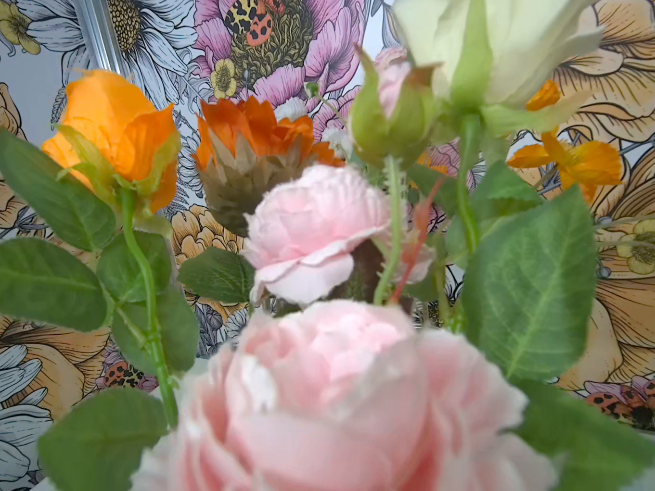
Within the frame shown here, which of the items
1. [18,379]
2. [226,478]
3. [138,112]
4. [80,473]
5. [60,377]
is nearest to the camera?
[226,478]

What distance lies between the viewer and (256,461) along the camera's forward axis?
2.39 inches

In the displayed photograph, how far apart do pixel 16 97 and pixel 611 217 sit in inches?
35.03

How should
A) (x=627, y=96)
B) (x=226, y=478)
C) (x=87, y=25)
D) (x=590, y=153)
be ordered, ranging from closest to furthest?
(x=226, y=478), (x=590, y=153), (x=627, y=96), (x=87, y=25)

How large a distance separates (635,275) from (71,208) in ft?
1.977

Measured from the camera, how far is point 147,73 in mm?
642

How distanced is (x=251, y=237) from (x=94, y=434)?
0.266 feet

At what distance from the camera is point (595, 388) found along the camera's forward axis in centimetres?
49.2

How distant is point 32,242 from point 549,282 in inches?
6.60

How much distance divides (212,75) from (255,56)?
0.093 m

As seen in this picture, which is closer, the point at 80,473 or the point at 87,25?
the point at 80,473

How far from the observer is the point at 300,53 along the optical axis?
533 millimetres

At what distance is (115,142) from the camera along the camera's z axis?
156mm

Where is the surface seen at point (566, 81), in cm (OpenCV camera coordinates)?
(29.2, -18.6, 42.3)

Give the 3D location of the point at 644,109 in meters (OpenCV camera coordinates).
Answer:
(0.368, -0.145, 0.403)

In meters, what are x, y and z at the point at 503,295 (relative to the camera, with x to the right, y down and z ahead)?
(0.058, 0.016, 0.108)

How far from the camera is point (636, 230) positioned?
0.431m

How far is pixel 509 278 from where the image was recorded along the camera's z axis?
107 millimetres

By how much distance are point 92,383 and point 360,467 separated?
29.11 inches

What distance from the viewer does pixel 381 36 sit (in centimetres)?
48.6

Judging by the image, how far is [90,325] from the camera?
0.393 ft

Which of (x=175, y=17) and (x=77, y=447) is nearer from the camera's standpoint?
(x=77, y=447)

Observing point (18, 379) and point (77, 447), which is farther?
point (18, 379)
